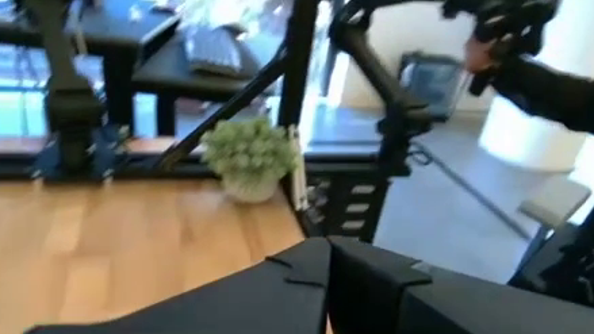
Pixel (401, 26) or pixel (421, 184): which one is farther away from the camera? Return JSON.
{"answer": "pixel (401, 26)"}
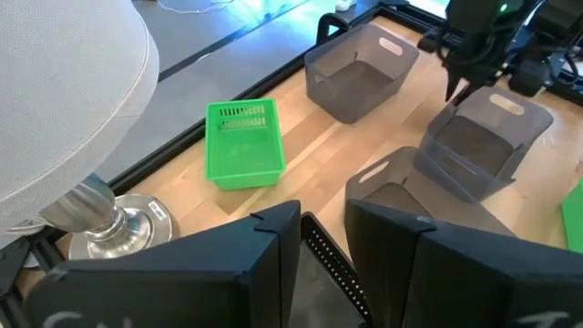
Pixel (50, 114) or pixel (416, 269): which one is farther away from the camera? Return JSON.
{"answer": "pixel (50, 114)"}
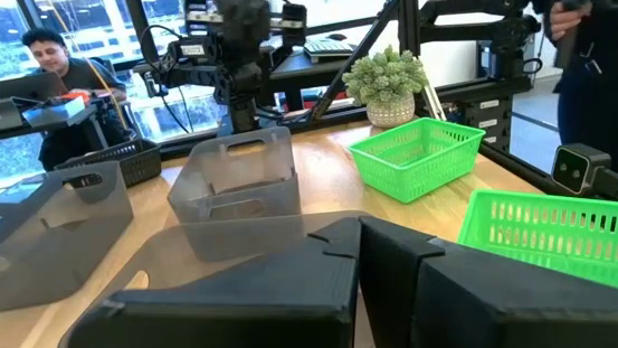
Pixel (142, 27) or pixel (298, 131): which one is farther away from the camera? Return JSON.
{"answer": "pixel (142, 27)"}
